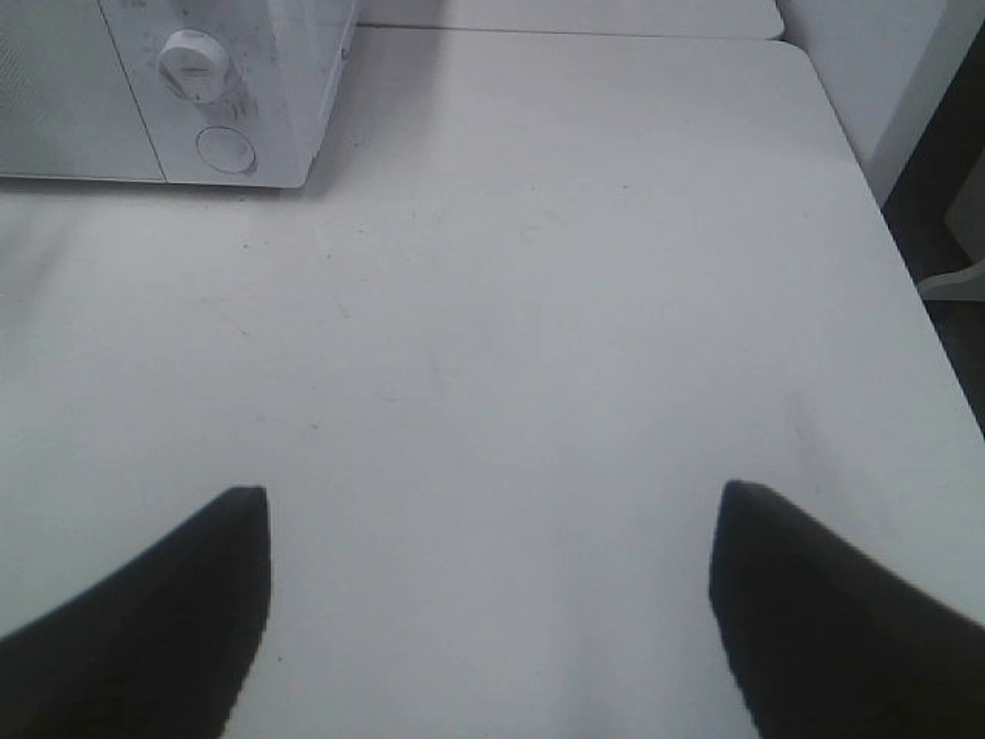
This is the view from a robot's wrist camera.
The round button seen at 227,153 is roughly 3.5 cm across.
